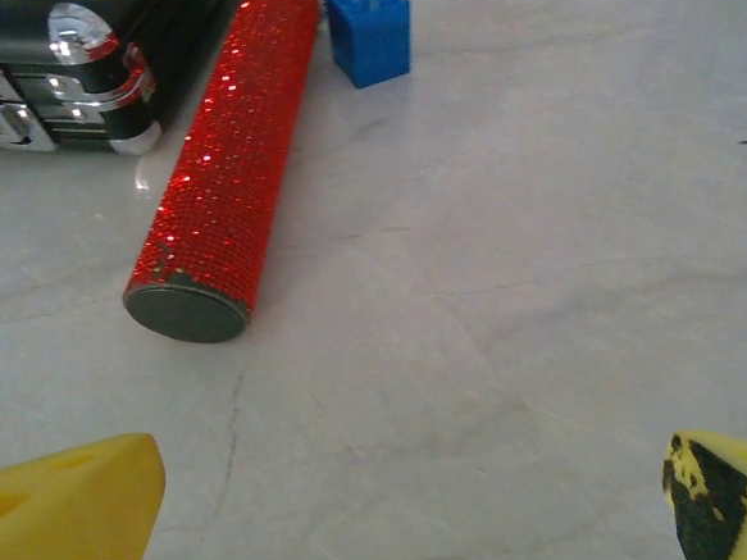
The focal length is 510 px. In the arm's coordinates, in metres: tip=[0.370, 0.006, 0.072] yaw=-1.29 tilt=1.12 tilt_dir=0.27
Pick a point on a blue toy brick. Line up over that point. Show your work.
Blue toy brick: pixel (372, 28)
Going straight down, the gripper lands at: (409, 527)
Offset right in the image ~ -0.016 m
Offset up in the image ~ 0.205 m
Image right, in the arm's axes = (cos(yaw), sin(yaw)) = (cos(-1.29), sin(-1.29)) = (0.277, -0.961)
Image up, in the arm's axes = (-sin(yaw), cos(yaw)) = (0.961, 0.277)
Move = offset right * image right + offset up * image up = -0.016 * (0.277, -0.961) + 0.205 * (0.961, 0.277) = (0.193, 0.072) m
Target = tip + move = (0.370, 0.006) + (0.193, 0.072) = (0.563, 0.078) m
Distance to move = sqrt(0.193**2 + 0.072**2) = 0.206 m
Lined up before the move (within 0.02 m)? 0.206 >= 0.02, so no
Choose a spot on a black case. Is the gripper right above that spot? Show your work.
Black case: pixel (90, 37)
Going straight down, the gripper lands at: (409, 527)
Offset right in the image ~ -0.115 m
Offset up in the image ~ 0.149 m
Image right, in the arm's axes = (cos(yaw), sin(yaw)) = (cos(-1.29), sin(-1.29)) = (0.277, -0.961)
Image up, in the arm's axes = (-sin(yaw), cos(yaw)) = (0.961, 0.277)
Move = offset right * image right + offset up * image up = -0.115 * (0.277, -0.961) + 0.149 * (0.961, 0.277) = (0.111, 0.152) m
Target = tip + move = (0.370, 0.006) + (0.111, 0.152) = (0.481, 0.158) m
Distance to move = sqrt(0.111**2 + 0.152**2) = 0.188 m
Lined up (within 0.02 m)? 0.188 >= 0.02, so no
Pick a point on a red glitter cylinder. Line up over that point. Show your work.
Red glitter cylinder: pixel (224, 153)
Going straight down, the gripper lands at: (409, 527)
Offset right in the image ~ -0.064 m
Offset up in the image ~ 0.112 m
Image right, in the arm's axes = (cos(yaw), sin(yaw)) = (cos(-1.29), sin(-1.29)) = (0.277, -0.961)
Image up, in the arm's axes = (-sin(yaw), cos(yaw)) = (0.961, 0.277)
Move = offset right * image right + offset up * image up = -0.064 * (0.277, -0.961) + 0.112 * (0.961, 0.277) = (0.090, 0.093) m
Target = tip + move = (0.370, 0.006) + (0.090, 0.093) = (0.460, 0.099) m
Distance to move = sqrt(0.090**2 + 0.093**2) = 0.129 m
Lined up before the move (within 0.02 m)? 0.129 >= 0.02, so no
